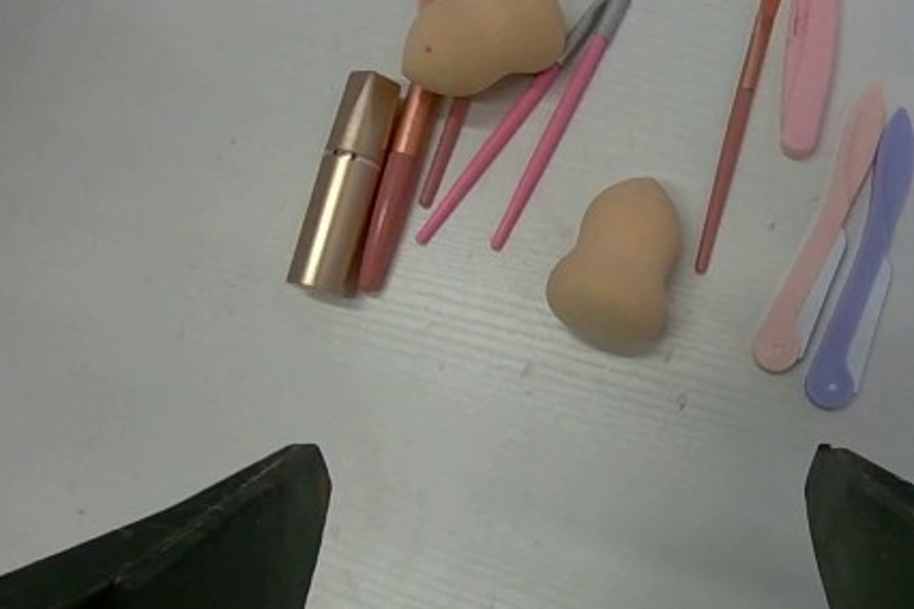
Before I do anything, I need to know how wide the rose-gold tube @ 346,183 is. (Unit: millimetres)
About 19 mm.
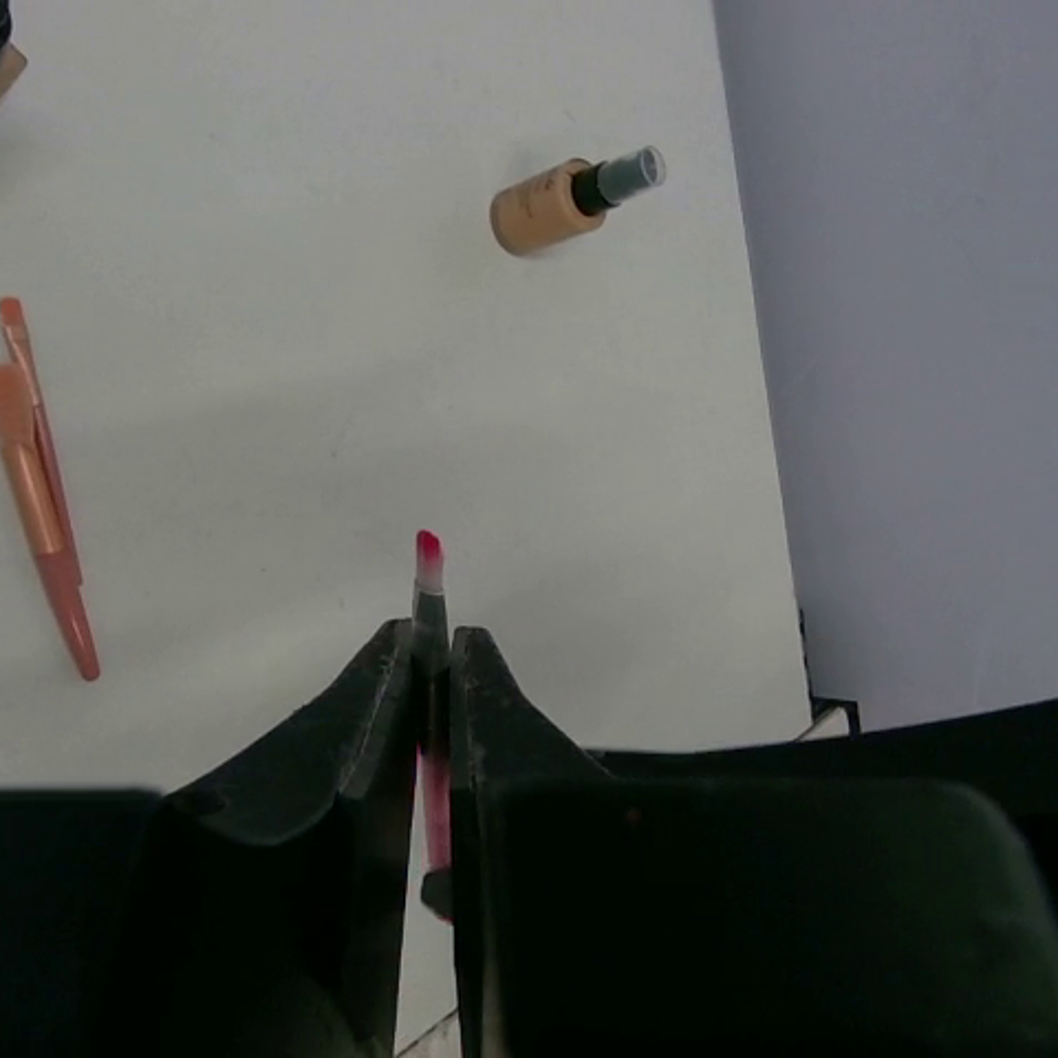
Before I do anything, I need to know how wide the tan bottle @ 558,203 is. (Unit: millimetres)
About 34 mm.
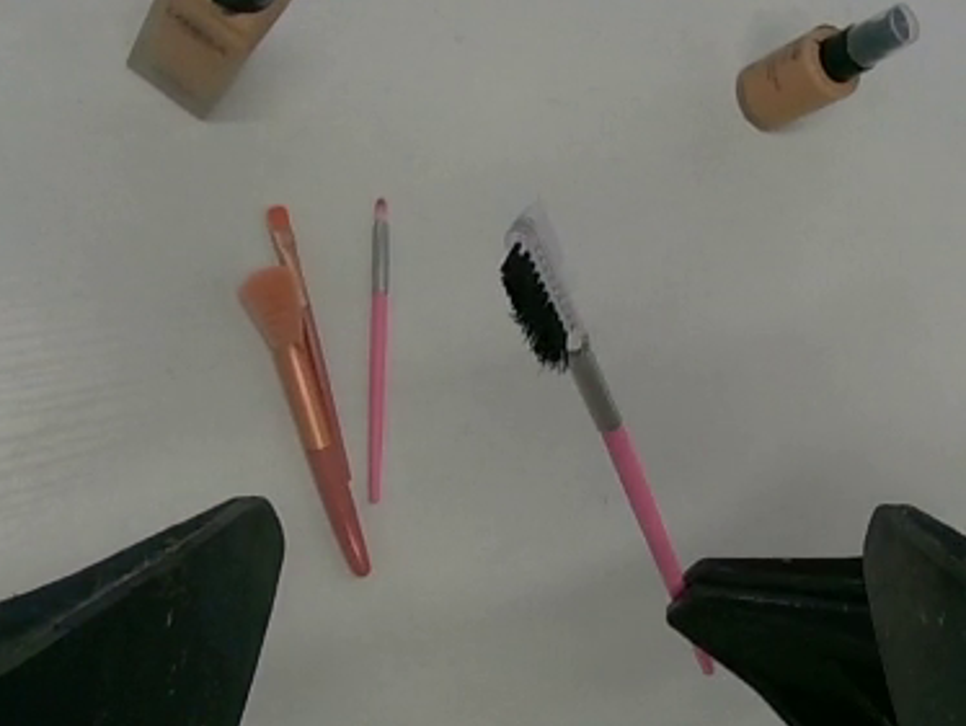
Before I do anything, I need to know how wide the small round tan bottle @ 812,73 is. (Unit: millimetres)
About 35 mm.
